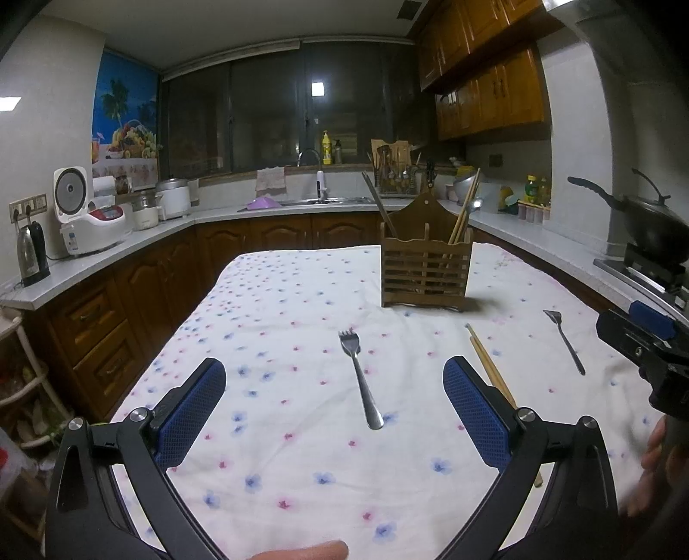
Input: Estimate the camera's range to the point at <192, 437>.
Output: 0.073 m
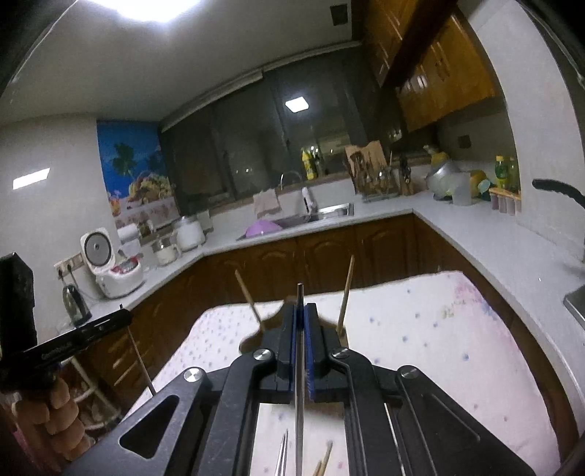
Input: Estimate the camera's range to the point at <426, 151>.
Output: 1.486 m
